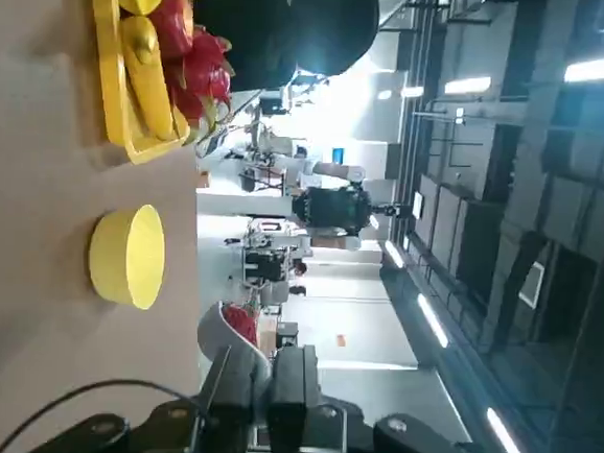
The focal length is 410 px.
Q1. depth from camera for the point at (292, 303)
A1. 7.07 metres

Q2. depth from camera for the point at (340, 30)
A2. 0.97 metres

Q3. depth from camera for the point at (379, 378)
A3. 6.04 metres

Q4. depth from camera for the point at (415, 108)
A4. 6.62 metres

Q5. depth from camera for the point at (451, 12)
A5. 6.19 metres

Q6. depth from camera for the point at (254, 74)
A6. 1.02 metres

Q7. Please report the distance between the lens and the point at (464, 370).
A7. 5.02 metres

